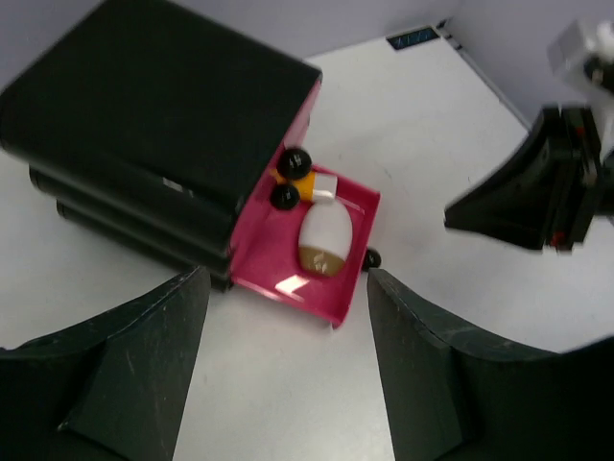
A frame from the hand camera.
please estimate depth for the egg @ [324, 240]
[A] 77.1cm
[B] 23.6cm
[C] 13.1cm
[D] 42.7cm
D
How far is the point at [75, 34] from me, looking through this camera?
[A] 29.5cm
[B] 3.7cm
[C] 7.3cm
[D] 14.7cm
A
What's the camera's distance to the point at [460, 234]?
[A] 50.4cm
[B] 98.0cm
A
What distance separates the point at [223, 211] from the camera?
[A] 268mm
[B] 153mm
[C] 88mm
A
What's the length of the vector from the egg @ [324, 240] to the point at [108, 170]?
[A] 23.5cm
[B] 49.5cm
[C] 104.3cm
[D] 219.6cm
A
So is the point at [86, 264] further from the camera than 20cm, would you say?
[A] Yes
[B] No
A
